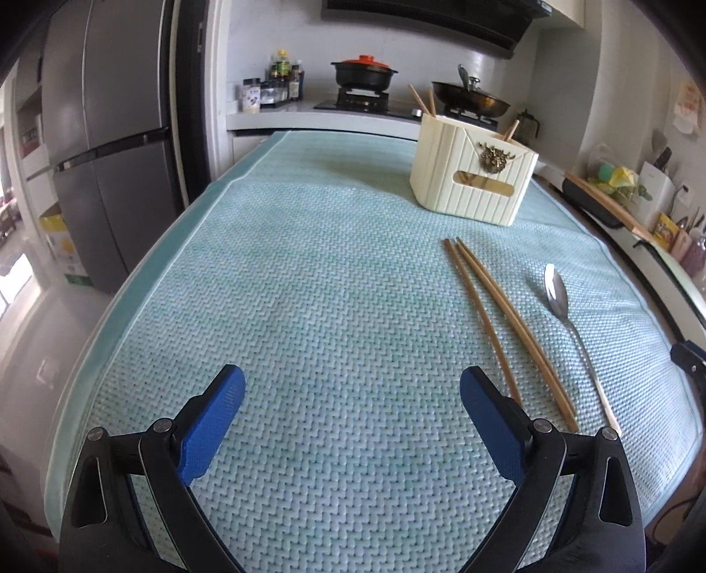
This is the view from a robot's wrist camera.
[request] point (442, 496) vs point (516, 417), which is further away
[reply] point (442, 496)
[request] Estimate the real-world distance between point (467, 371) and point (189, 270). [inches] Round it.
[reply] 9in
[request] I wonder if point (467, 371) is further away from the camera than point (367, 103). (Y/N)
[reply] N
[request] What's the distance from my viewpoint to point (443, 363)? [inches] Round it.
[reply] 7in
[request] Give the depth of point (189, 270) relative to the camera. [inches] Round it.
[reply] 9in
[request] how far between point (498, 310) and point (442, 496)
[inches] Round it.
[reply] 7in
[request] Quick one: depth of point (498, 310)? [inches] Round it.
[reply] 9in
